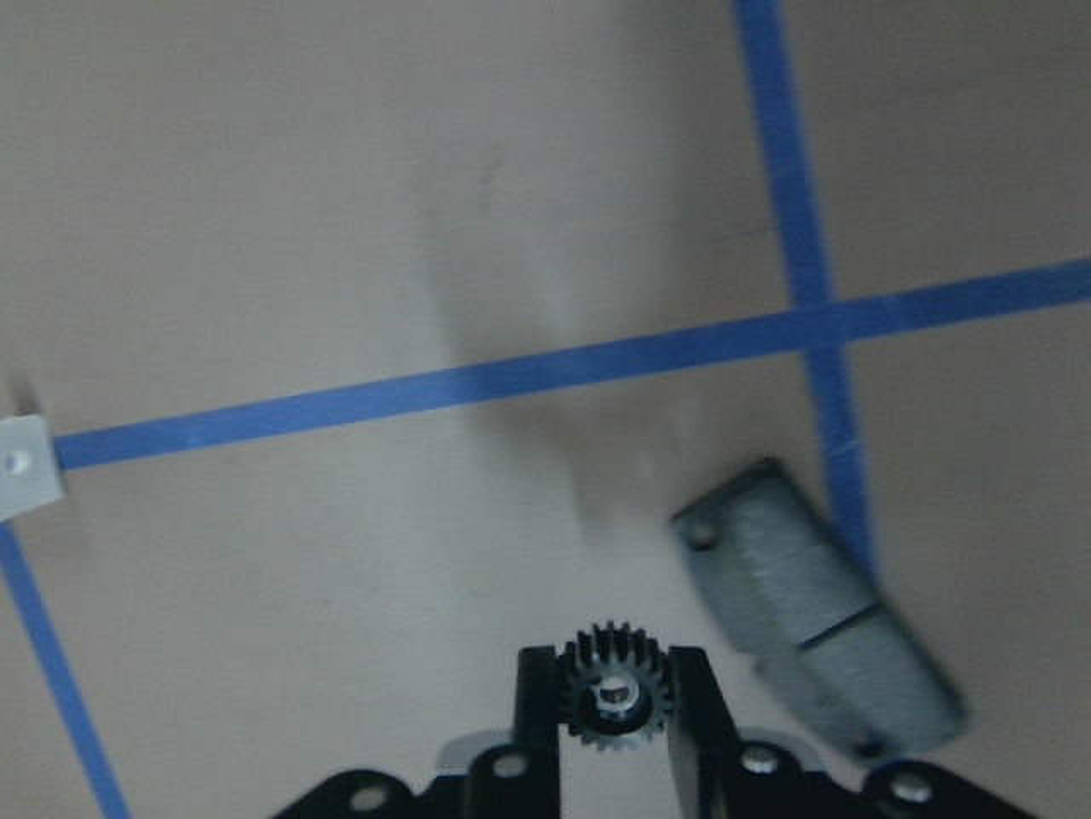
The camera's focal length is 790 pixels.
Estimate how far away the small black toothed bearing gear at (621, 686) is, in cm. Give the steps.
Real size: about 1.9 cm
Edges: (563, 686), (670, 686)
Size in the image = 670 - 563 = 107 px
Depth = focal length * real size / size in the image = 790 * 1.9 / 107 = 14.0 cm
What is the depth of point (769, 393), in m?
0.20
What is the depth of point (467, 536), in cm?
21.8
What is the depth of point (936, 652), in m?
0.21
